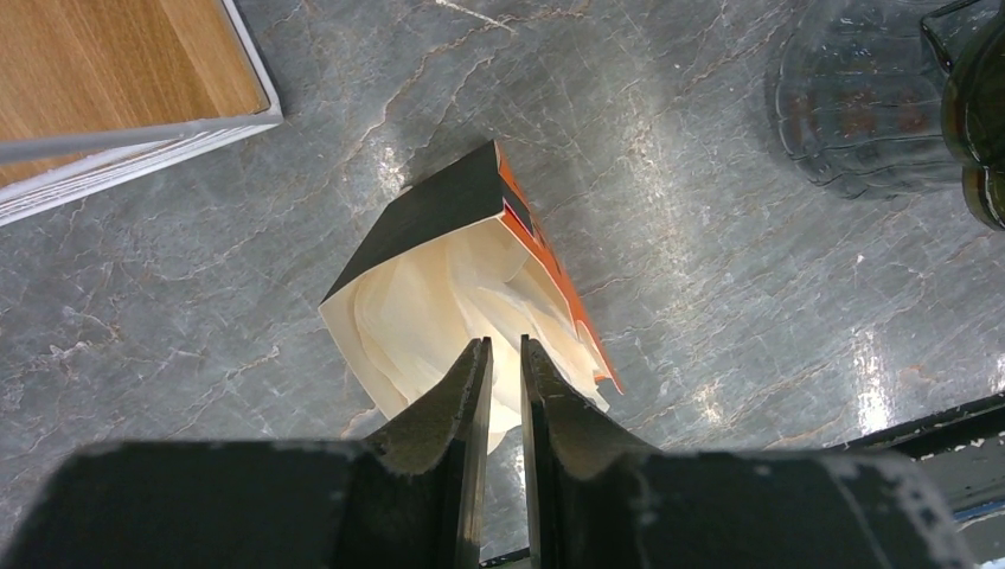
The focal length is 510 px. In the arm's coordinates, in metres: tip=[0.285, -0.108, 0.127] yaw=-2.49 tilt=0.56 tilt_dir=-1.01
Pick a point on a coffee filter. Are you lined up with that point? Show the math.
Coffee filter: at (431, 311)
Going straight down, the gripper lands at: (502, 330)
Offset right in the picture ~ -0.021 m
Offset up in the picture ~ 0.009 m
Picture right, in the arm's axes = (cos(yaw), sin(yaw)) = (cos(-2.49), sin(-2.49)) = (-0.795, -0.606)
Picture up, in the arm's axes = (-sin(yaw), cos(yaw)) = (0.606, -0.795)
Move = offset right * picture right + offset up * picture up = -0.021 * (-0.795, -0.606) + 0.009 * (0.606, -0.795) = (0.022, 0.006) m
Goal = tip + move = (0.285, -0.108) + (0.022, 0.006) = (0.307, -0.102) m
Length of the move = sqrt(0.022**2 + 0.006**2) = 0.023 m
Lined up (within 0.02 m)? 0.023 >= 0.02, so no
